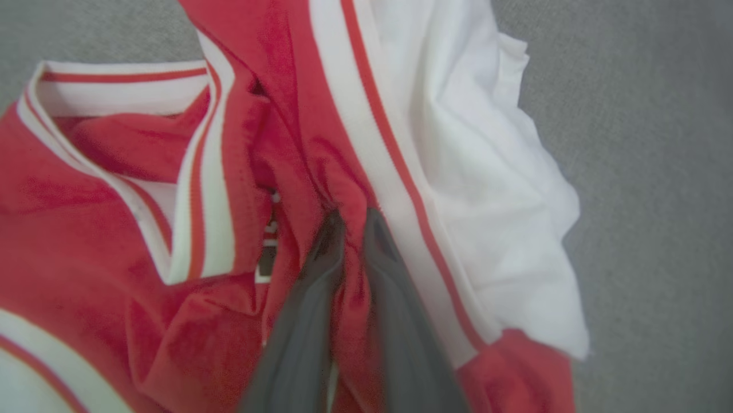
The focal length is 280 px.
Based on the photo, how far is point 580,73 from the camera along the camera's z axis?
129mm

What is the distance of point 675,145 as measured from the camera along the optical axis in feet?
0.451

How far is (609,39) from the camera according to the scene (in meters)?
0.138

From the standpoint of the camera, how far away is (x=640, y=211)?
0.412 ft

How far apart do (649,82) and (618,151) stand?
0.051 meters

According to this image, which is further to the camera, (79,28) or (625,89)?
(625,89)

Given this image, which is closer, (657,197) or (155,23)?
(155,23)

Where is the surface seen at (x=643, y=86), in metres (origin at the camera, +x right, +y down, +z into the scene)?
(0.147, -0.058, 0.139)

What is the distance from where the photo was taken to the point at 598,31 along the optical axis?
138 millimetres

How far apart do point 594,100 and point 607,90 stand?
0.012 m

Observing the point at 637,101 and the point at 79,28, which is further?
the point at 637,101

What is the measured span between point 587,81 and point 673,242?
0.090 meters

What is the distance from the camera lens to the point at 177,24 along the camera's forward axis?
0.110 meters

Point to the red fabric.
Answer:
[286, 149]

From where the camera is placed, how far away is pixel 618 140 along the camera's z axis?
0.129 meters

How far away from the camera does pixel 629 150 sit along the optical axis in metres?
0.130

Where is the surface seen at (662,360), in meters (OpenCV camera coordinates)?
(0.141, 0.077, 0.121)
